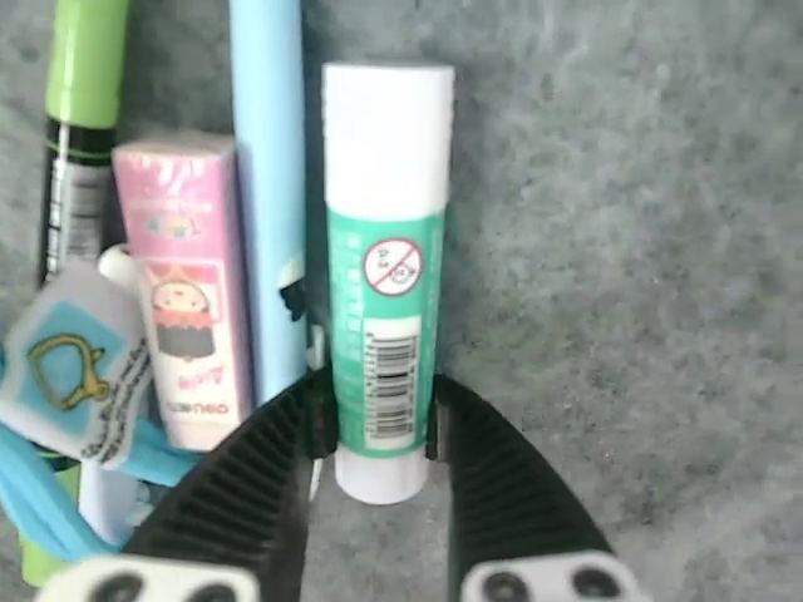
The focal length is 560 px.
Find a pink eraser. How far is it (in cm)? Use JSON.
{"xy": [177, 184], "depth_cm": 8.6}
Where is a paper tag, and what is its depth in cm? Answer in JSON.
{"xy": [79, 376], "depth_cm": 9.5}
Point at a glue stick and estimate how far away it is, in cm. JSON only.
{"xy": [385, 112], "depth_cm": 7.9}
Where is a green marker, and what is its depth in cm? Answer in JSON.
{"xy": [84, 78], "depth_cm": 8.7}
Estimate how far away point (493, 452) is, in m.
0.101
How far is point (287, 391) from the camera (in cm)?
10.5
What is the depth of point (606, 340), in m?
0.117
